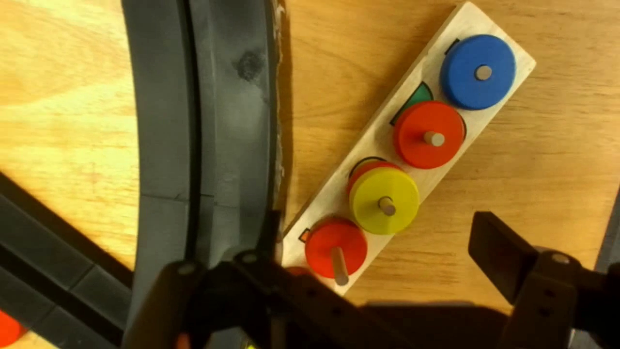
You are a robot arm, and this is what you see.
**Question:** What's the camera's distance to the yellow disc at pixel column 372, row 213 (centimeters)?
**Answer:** 18.4 cm.

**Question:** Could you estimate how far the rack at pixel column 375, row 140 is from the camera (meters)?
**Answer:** 0.198 m, roughly.

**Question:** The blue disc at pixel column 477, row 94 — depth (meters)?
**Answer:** It's roughly 0.179 m from the lens.

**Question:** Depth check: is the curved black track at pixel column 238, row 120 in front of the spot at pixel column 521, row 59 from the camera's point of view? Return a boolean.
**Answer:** True

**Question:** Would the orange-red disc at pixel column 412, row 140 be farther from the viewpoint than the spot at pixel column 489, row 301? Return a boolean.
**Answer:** False

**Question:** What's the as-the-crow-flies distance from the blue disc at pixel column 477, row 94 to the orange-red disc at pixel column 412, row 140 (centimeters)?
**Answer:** It's about 3.9 cm.

